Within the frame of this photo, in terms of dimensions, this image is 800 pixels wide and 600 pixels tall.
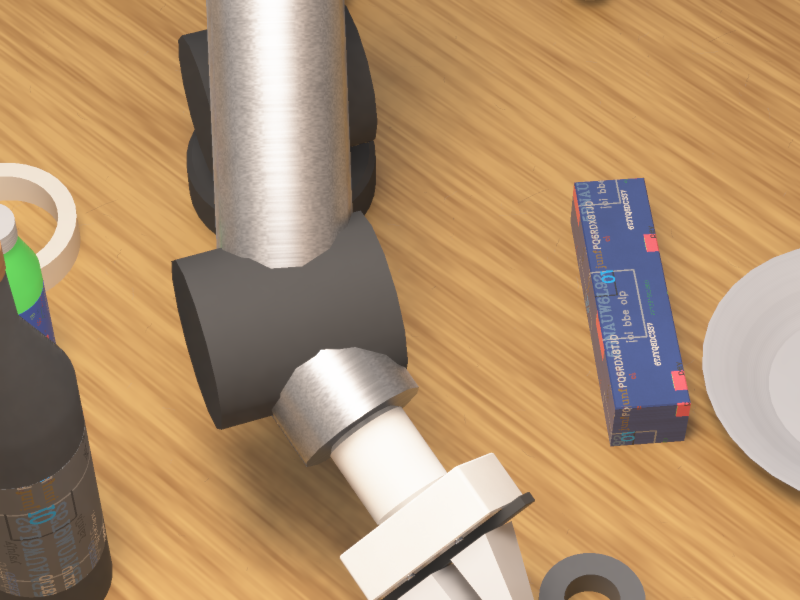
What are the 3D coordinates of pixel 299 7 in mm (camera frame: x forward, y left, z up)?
(1149, 51, 150)

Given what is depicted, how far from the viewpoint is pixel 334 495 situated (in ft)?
4.39

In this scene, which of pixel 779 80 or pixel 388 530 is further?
pixel 779 80

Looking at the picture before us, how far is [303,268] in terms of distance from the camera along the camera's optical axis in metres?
1.15

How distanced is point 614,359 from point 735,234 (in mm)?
163

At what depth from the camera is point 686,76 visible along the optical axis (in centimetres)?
154.8

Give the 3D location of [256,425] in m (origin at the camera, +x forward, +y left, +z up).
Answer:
(1.369, 0.087, -0.076)

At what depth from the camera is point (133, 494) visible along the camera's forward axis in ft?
4.39

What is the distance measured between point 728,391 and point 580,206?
0.15 m

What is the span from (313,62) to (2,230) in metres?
0.23

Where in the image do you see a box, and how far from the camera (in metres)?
[629,313], 1.371 metres

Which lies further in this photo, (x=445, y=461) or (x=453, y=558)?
(x=445, y=461)

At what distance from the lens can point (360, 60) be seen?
1376 millimetres

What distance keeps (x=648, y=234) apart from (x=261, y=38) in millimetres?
358

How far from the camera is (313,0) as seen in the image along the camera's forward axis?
115.3 cm

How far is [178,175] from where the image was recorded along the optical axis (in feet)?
4.89

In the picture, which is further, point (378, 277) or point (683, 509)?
point (683, 509)

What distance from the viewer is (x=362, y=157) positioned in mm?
1455
